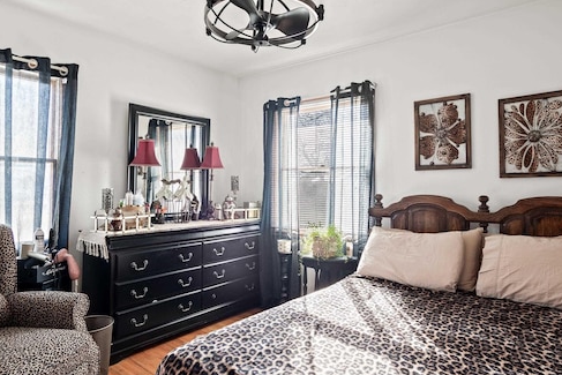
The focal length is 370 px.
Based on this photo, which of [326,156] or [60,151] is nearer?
[60,151]

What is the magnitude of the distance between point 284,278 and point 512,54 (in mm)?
2719

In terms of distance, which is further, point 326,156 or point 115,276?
point 326,156

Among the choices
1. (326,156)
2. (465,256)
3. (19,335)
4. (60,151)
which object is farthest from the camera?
(326,156)

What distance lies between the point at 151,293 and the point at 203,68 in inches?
96.7

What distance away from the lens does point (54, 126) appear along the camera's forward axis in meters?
2.86

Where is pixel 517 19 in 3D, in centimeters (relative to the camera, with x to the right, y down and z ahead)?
(171, -121, 271)

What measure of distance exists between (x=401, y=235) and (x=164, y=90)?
263 centimetres

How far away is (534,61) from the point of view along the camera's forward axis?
8.64 ft

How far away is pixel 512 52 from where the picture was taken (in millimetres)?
2722

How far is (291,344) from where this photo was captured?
152 cm

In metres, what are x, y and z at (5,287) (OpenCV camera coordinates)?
(-1.70, 0.62, 2.23)

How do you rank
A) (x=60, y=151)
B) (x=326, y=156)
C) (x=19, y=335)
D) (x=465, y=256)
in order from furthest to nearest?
(x=326, y=156) → (x=60, y=151) → (x=465, y=256) → (x=19, y=335)

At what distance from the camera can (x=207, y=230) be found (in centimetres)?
338

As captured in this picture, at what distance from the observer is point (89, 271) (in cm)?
293

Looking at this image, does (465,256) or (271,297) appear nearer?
(465,256)

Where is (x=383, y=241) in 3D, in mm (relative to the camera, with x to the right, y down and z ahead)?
(751, 401, 2661)

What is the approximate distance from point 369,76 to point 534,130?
4.61ft

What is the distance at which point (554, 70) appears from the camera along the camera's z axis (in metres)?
2.56

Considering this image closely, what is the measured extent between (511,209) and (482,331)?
1266 millimetres

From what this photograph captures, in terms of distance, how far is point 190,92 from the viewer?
3.95 metres

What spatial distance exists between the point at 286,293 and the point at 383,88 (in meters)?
2.20

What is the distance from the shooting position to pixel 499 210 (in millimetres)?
2668
